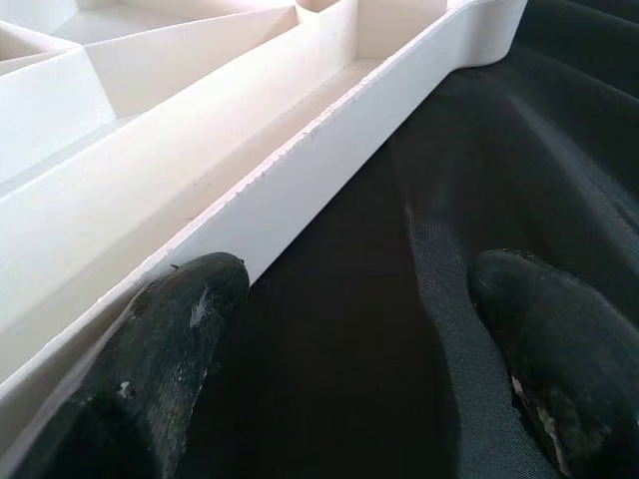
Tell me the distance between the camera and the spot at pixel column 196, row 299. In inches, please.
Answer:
around 3.0 inches
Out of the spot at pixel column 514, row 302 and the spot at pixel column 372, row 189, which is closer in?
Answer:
the spot at pixel column 514, row 302
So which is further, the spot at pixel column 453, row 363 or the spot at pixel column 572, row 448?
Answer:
the spot at pixel column 453, row 363
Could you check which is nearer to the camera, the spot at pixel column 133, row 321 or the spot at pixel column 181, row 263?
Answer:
the spot at pixel column 133, row 321
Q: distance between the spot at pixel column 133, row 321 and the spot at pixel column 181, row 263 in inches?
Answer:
around 1.0 inches
